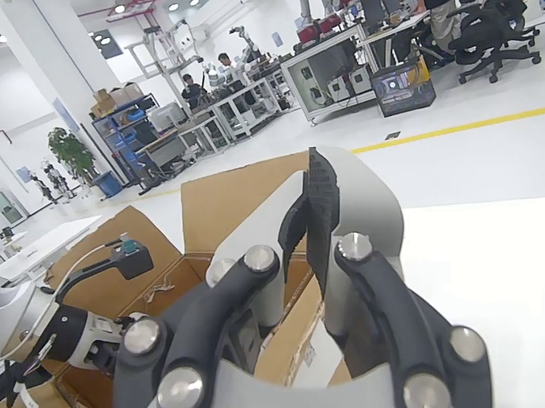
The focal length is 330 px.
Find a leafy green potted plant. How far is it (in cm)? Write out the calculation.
Location: (70, 148)
Edges: (52, 130), (94, 178)
Apparent span = √((94 − 52)² + (178 − 130)²) = 64 px
Real span ≈ 88.7 cm
Depth = focal length × real span / apparent span = 330 × 88.7 / 64 = 457.4 cm
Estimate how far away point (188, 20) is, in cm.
614.9
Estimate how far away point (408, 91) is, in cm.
292.7
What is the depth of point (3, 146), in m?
4.991
